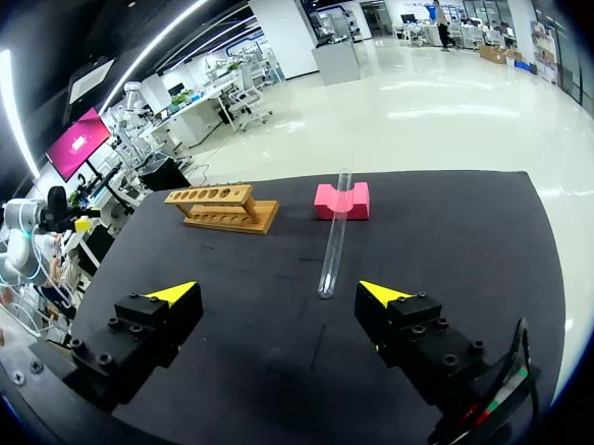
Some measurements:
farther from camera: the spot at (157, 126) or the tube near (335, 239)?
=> In terms of distance to the camera, between the spot at (157, 126) and the tube near (335, 239) the larger belongs to the spot at (157, 126).
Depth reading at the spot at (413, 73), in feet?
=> The spot at (413, 73) has a depth from the camera of 8.3 ft.
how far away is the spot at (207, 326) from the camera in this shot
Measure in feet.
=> The range from the camera to the spot at (207, 326) is 0.9 ft.
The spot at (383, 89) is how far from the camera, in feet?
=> Seen from the camera, the spot at (383, 89) lies at a depth of 8.0 ft.
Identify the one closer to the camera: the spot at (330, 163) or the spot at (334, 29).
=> Between the spot at (330, 163) and the spot at (334, 29), the one more in the foreground is the spot at (330, 163).
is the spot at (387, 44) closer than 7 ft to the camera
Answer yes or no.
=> no
